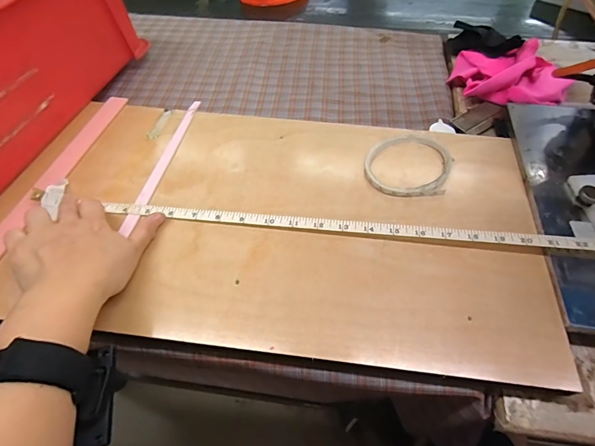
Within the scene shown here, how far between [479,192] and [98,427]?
40.0cm

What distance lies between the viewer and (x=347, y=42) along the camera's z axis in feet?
1.992

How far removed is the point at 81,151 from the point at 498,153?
50.8cm

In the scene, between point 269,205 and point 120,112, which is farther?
point 120,112

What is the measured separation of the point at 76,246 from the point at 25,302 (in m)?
0.062

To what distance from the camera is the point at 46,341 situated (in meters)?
0.242

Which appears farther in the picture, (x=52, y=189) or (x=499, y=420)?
(x=52, y=189)

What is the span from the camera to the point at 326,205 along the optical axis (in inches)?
14.93

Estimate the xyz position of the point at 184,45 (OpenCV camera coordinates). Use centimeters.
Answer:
(-19.8, -31.7, 62.6)

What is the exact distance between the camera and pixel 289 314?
31.6 centimetres

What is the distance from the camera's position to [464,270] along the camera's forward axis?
325 mm

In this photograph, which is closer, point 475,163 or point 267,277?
point 267,277

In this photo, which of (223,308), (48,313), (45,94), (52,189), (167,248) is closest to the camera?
(48,313)

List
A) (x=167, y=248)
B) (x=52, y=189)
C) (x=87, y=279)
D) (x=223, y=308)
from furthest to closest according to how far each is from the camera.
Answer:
1. (x=52, y=189)
2. (x=167, y=248)
3. (x=223, y=308)
4. (x=87, y=279)

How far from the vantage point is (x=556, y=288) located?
11.98 inches

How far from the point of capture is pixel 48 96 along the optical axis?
1.479 ft

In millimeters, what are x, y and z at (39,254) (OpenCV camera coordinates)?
(-201, 23, 302)

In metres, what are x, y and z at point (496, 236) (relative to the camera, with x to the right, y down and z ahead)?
(0.194, 0.013, 0.328)

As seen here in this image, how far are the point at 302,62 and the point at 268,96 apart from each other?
4.06 inches

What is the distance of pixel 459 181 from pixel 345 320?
20.8 centimetres

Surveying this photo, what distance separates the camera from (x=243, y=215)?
1.221 feet

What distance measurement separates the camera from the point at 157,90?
55.3 centimetres

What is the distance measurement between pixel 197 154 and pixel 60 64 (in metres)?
0.209
